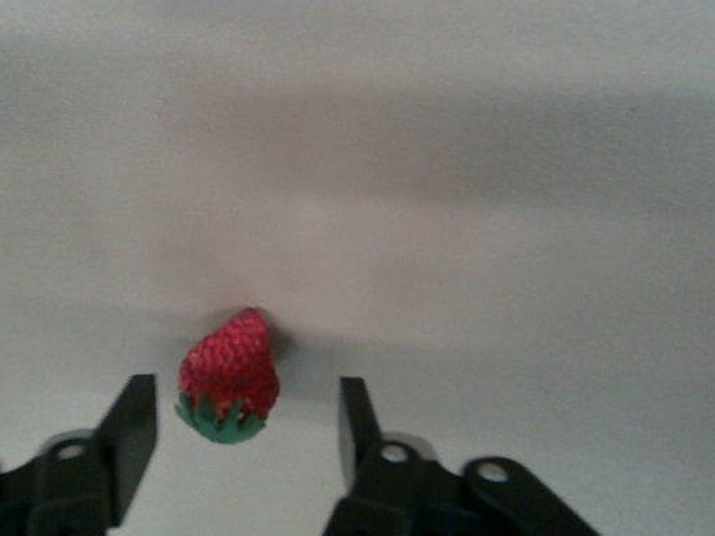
What width must the gripper clear to close on the red strawberry? Answer: 3.1 cm
What's the distance from my viewpoint to the red strawberry? Answer: 15.4 cm
